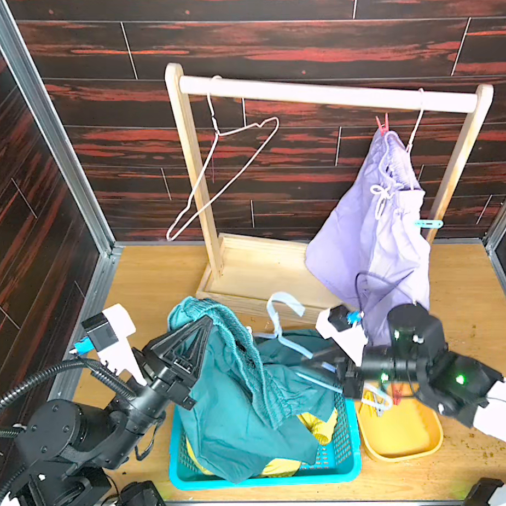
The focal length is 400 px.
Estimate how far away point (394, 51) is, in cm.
82.1
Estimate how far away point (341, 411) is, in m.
0.82
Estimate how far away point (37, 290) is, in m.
0.93
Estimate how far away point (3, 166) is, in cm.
80.3
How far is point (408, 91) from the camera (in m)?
0.67
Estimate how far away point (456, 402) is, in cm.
52.3
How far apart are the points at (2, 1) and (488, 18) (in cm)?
93.2
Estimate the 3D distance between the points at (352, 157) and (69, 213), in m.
0.76
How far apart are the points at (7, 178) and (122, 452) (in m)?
0.66
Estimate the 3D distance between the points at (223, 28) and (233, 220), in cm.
50.2
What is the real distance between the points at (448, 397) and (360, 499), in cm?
38.2
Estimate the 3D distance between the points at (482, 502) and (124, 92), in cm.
105.9
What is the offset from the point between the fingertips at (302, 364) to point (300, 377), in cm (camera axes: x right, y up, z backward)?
0.0, -3.3, -4.8
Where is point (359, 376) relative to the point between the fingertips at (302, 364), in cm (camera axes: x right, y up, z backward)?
8.4, -0.4, 6.3
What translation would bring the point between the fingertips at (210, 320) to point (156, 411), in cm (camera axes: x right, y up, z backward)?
-5.7, -10.3, 4.4
